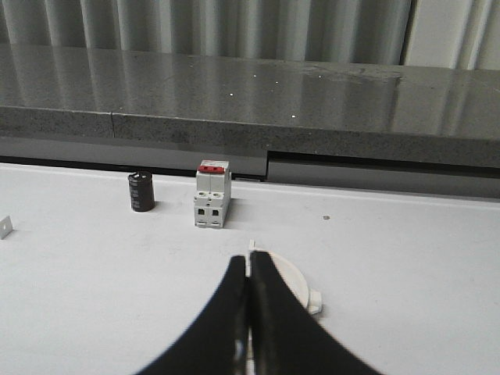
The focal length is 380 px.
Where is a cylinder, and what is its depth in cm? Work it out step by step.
Location: (139, 180)
Edges: (139, 171), (143, 211)
Size in pixels = √((143 − 139)² + (211 − 171)²) = 40 px
True size ≈ 5.3 cm
Distance = focal length × true size / size in pixels = 380 × 5.3 / 40 = 50.4 cm
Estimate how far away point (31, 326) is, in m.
0.336
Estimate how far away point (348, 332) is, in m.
0.342
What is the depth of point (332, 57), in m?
1.124
